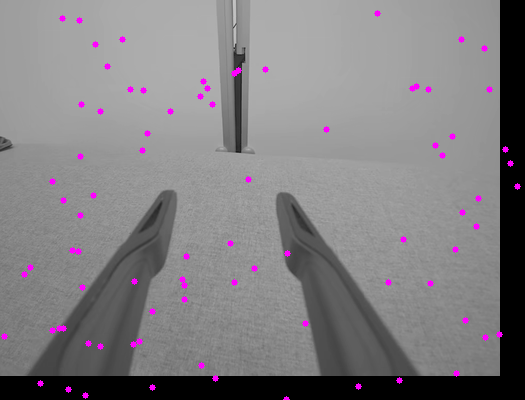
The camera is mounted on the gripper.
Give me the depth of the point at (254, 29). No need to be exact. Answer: 23 inches
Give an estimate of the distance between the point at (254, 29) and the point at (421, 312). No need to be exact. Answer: 25 inches
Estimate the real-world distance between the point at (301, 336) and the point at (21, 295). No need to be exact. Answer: 9 inches
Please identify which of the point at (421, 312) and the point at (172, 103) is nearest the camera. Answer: the point at (421, 312)
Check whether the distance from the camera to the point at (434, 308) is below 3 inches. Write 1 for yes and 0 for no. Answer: 0
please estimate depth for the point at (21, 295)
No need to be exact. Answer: 7 inches
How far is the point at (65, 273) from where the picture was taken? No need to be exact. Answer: 8 inches
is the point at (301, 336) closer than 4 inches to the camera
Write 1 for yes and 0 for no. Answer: 0
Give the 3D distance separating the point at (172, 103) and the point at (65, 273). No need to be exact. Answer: 23 inches
